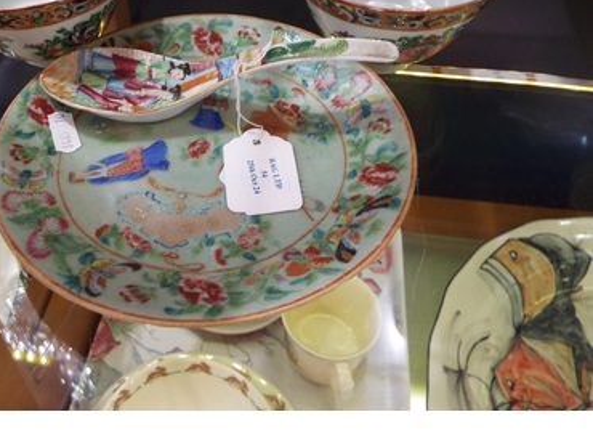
the small white cup grip opening: 75 mm
